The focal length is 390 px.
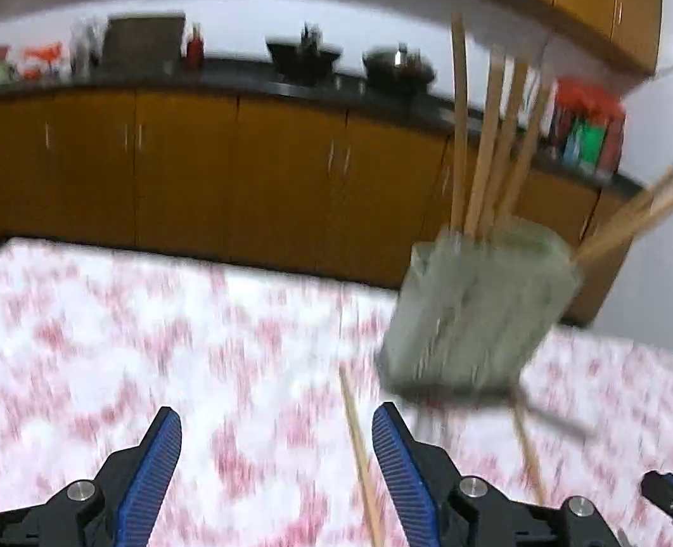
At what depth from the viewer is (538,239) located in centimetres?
30.4

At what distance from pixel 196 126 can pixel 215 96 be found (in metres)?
0.13

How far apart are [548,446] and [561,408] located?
0.07m

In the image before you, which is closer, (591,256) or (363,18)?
(591,256)

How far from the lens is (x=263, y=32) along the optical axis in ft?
5.19

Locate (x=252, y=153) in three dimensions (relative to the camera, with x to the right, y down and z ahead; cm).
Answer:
(-28.9, -43.5, 133.9)

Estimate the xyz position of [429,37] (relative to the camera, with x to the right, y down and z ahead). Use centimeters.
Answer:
(49.7, -116.0, 164.2)

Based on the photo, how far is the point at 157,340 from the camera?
296mm

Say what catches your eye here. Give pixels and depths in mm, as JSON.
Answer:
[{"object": "floral tablecloth", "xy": [89, 383], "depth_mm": 237}, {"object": "pale perforated utensil holder", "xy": [479, 314], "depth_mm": 267}]

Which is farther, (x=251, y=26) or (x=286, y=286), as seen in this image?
(x=251, y=26)

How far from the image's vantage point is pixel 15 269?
0.32 metres

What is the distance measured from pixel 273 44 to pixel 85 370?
1474 mm

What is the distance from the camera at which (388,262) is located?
63.05 inches

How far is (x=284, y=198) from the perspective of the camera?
4.716ft

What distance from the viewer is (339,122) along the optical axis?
1.31 m

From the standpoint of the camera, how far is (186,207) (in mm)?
1425

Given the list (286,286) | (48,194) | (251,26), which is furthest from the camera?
(251,26)

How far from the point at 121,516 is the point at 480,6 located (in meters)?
2.21
